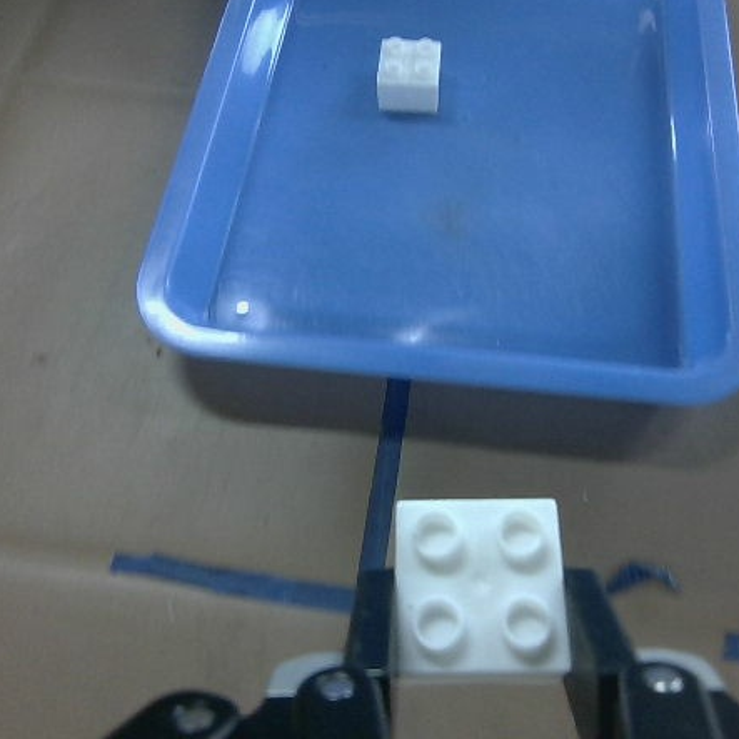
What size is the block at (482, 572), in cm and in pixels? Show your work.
Actual size ~ 3.1 cm
Edge pixels: (482, 501), (482, 674)
Apparent size = 674 - 501 = 173 px
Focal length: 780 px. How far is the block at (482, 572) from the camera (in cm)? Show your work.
Distance from the camera = focal length * actual size / apparent size = 780 * 3.1 / 173 = 14.0 cm
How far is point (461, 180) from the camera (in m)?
0.395
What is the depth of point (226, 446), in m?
0.327
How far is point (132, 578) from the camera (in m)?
0.301
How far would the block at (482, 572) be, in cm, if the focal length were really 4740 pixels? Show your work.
Distance from the camera = focal length * actual size / apparent size = 4740 * 3.1 / 173 = 84.9 cm
